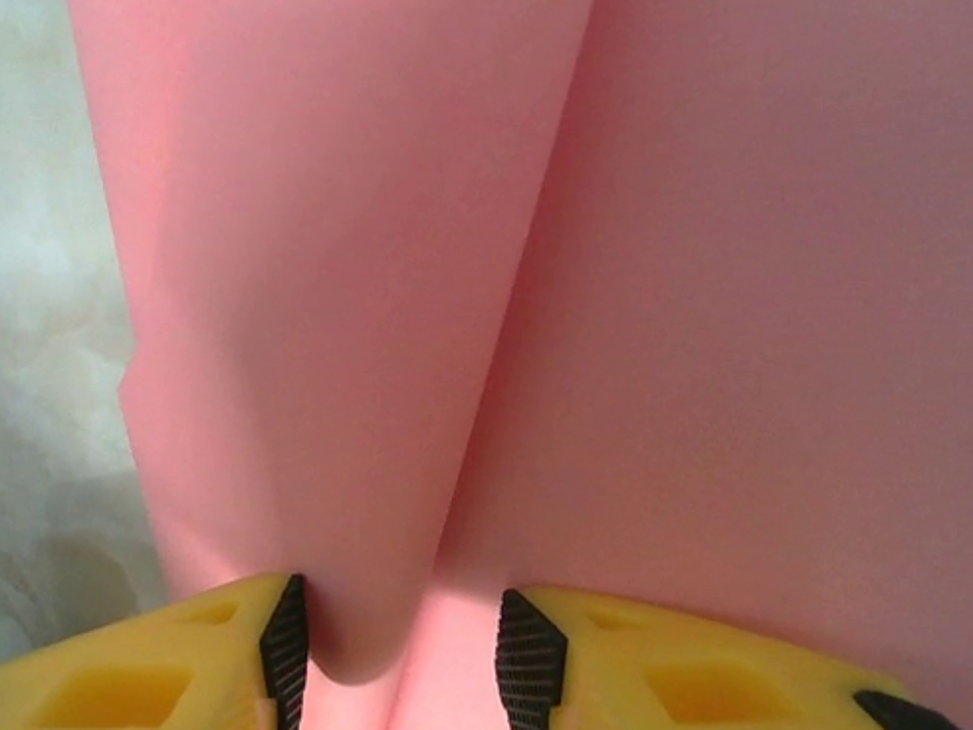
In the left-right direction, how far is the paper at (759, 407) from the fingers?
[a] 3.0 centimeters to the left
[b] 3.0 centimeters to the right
b
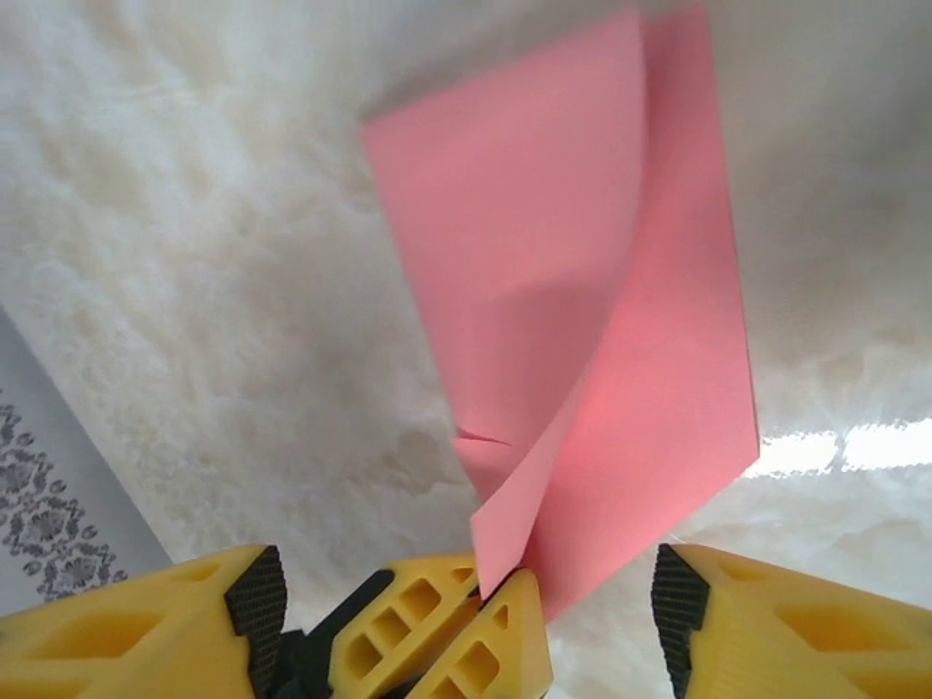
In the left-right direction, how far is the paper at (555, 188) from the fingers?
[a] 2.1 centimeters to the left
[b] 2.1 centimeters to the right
b
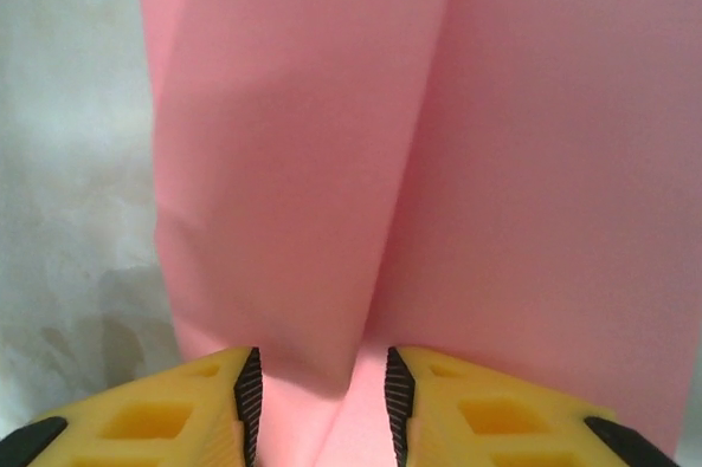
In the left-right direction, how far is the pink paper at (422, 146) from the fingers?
1.6 centimeters to the right.
